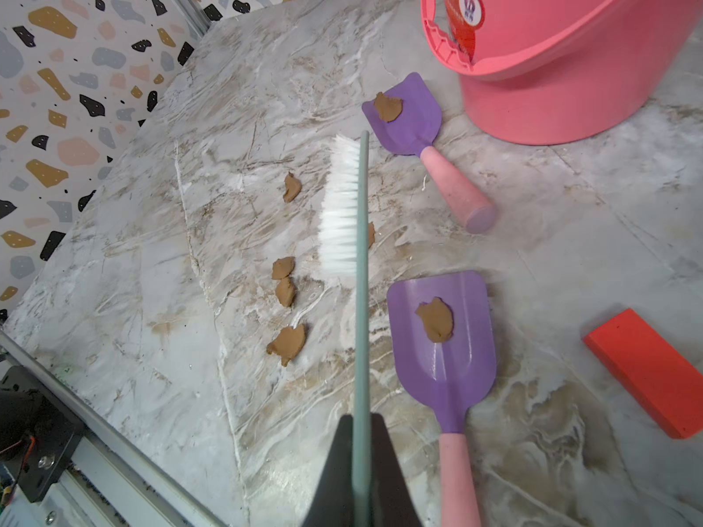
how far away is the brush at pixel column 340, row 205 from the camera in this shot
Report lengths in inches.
about 4.9 inches
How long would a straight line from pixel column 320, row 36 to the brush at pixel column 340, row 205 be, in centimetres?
about 48.4 centimetres
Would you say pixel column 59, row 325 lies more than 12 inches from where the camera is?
yes
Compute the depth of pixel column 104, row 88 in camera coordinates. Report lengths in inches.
about 24.4 inches
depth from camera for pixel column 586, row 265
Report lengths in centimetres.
about 20.5 centimetres
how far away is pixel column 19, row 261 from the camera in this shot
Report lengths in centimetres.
about 55.9 centimetres
